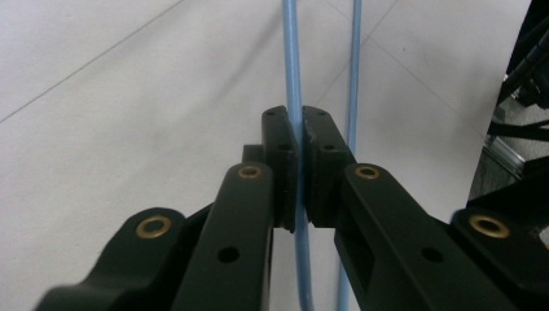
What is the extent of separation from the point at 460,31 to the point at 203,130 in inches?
8.96

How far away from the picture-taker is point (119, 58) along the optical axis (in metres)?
0.130

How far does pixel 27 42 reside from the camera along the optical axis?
12.0 centimetres

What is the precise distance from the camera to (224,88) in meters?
0.143

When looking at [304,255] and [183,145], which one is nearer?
[304,255]

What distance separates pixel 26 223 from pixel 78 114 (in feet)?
0.149

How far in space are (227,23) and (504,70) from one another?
0.229 meters

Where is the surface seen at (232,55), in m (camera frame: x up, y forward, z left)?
(0.054, 0.151, 0.023)

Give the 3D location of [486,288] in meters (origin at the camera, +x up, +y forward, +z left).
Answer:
(-0.021, 0.045, -0.034)

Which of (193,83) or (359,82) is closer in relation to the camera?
(193,83)

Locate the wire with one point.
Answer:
[293, 58]

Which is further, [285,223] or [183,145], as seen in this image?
[183,145]

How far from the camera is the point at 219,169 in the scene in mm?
129

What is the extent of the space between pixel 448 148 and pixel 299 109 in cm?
12.6

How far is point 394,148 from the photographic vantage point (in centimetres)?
16.7

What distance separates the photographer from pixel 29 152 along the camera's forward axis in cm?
10.7

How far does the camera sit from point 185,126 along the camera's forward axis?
0.427ft

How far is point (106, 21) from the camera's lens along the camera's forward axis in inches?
5.29
